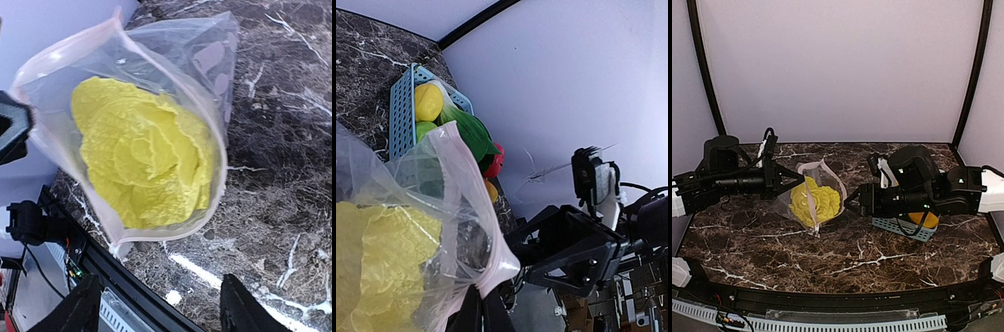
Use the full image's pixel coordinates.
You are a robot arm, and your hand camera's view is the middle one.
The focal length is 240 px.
From the lens, the lemon at (428, 102) is about 15.6 in away.
Between the green leafy vegetable at (469, 134) and pixel (580, 313), the more distant from the lens is pixel (580, 313).
Between the green leafy vegetable at (469, 134) and the lemon at (428, 102), the distance is 3.7 in.
Of pixel (602, 268) and pixel (420, 114), the lower depth value goes to pixel (602, 268).
How much farther pixel (341, 49) is than pixel (604, 271) from the camera: 6.4 in.
The range from the camera to pixel (523, 54) is 29.2 in.
